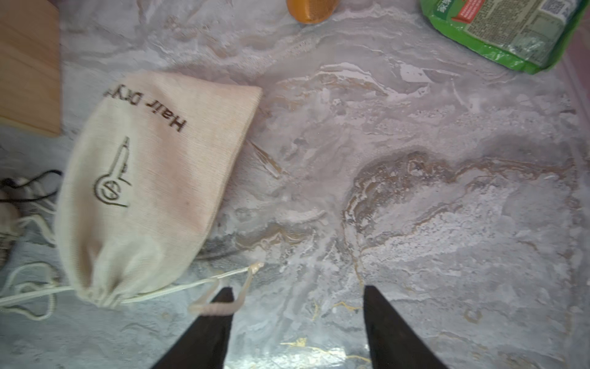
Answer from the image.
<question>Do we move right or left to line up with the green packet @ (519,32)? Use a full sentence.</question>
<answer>To center on the green packet @ (519,32), the arm must translate right.</answer>
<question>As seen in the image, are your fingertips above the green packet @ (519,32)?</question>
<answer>No.</answer>
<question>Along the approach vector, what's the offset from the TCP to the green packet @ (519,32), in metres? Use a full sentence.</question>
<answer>In the pointing direction, the distance still to close between the jaws and the green packet @ (519,32) is 0.188 m.</answer>
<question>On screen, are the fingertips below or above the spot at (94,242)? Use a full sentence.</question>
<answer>The fingertips appear below the spot at (94,242) in the camera image.</answer>
